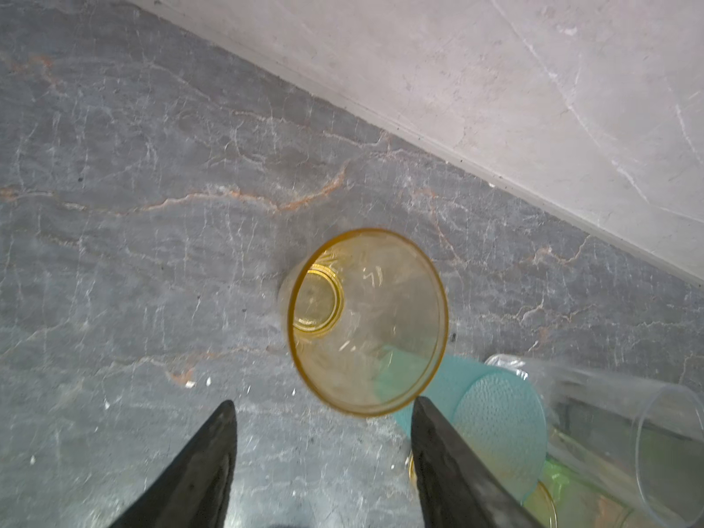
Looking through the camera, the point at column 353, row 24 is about 0.233 m away.
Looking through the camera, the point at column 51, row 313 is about 0.202 m away.
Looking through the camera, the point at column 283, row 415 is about 0.261 m away.
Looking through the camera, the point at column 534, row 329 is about 0.372 m away.
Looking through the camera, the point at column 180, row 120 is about 0.238 m away.
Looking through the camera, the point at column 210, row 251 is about 0.243 m away.
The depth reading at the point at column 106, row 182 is 0.217 m.
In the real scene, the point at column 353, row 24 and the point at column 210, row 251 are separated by 0.211 m, point to point.
